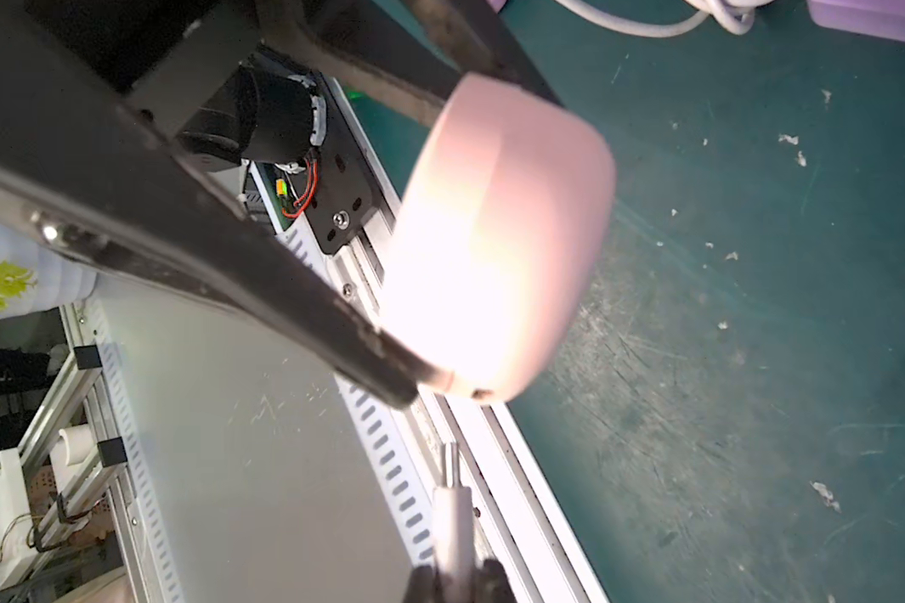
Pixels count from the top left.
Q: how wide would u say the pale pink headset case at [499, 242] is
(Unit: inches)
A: Somewhere near 1.0 inches.
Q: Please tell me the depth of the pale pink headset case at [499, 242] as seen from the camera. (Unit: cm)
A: The camera is 7.0 centimetres from the pale pink headset case at [499, 242].
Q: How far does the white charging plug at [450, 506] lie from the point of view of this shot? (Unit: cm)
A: It's about 9.4 centimetres away.
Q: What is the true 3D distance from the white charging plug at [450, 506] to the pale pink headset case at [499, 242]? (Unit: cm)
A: The distance is about 4.6 centimetres.
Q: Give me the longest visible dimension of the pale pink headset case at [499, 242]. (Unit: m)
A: About 0.040 metres.
